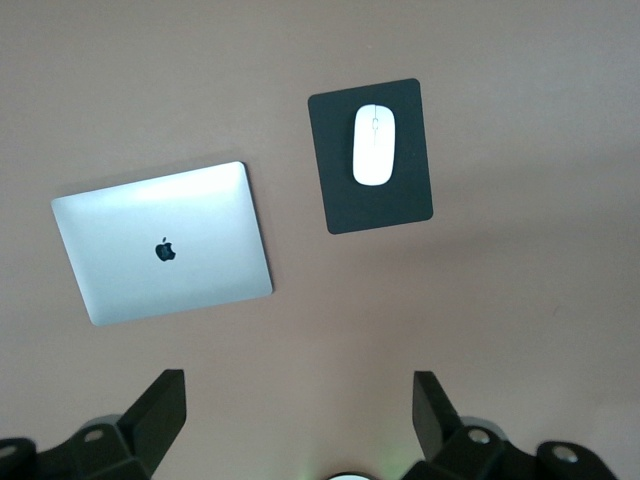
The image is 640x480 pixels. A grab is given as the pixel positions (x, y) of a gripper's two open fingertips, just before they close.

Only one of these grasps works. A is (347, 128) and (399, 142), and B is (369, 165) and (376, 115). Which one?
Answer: A

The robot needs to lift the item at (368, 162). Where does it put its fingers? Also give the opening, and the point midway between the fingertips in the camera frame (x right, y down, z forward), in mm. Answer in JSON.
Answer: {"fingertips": [[345, 144], [398, 147]], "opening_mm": 78, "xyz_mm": [72, -145, 572]}

